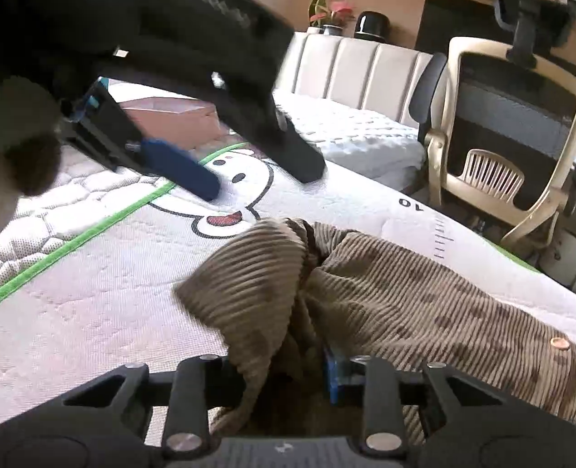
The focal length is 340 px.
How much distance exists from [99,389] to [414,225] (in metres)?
0.355

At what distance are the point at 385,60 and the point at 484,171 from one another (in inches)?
26.91

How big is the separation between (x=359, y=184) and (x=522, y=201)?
2.419 ft

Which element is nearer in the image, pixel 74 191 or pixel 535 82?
pixel 74 191

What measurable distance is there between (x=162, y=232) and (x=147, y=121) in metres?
0.298

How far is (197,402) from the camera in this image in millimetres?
67

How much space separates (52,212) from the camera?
327 mm

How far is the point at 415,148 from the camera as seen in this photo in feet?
3.187

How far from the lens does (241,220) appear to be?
0.341 meters

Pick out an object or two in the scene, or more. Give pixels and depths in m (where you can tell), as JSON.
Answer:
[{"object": "mat", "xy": [75, 301], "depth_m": 0.218}, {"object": "shirt", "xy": [439, 301]}, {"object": "button", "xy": [559, 342]}]

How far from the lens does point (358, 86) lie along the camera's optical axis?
1.373 m

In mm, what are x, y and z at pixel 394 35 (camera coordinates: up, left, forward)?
(1134, -591, 1610)

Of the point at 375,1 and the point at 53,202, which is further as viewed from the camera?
the point at 375,1

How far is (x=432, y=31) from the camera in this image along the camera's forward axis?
144.6cm

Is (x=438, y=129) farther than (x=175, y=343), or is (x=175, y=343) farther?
(x=438, y=129)

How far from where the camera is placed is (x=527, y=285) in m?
0.295

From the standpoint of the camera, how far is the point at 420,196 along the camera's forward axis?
40.60 inches

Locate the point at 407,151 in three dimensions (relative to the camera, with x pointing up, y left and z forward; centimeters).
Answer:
(24.3, -34.4, 92.0)
